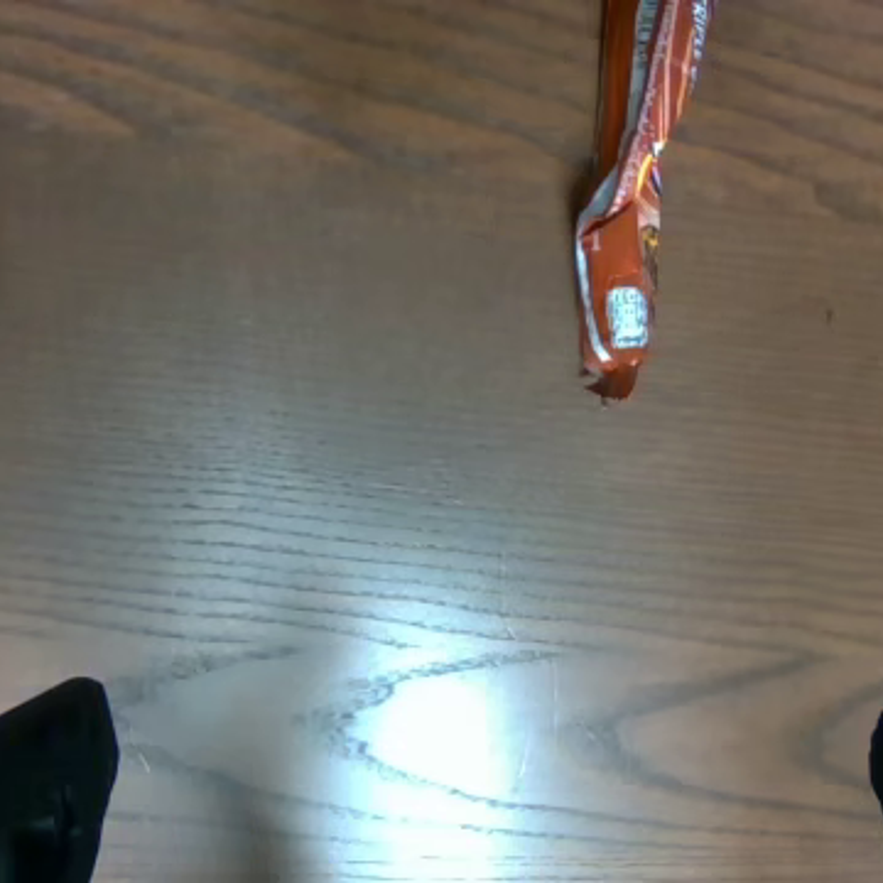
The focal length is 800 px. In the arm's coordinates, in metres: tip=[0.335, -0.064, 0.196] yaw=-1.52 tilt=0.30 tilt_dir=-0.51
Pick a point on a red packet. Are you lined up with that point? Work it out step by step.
Red packet: at (651, 57)
Spot straight below the gripper: (399, 423)
Offset right in the picture ~ 0.079 m
Offset up in the picture ~ 0.121 m
Picture right, in the arm's axes = (cos(yaw), sin(yaw)) = (cos(-1.52), sin(-1.52)) = (0.051, -0.999)
Picture up, in the arm's axes = (-sin(yaw), cos(yaw)) = (0.999, 0.051)
Move = offset right * picture right + offset up * picture up = 0.079 * (0.051, -0.999) + 0.121 * (0.999, 0.051) = (0.125, -0.073) m
New position = tip + move = (0.335, -0.064) + (0.125, -0.073) = (0.460, -0.137) m
Length of the move = sqrt(0.125**2 + (-0.073)**2) = 0.145 m
Lined up (within 0.02 m)? 0.145 >= 0.02, so no
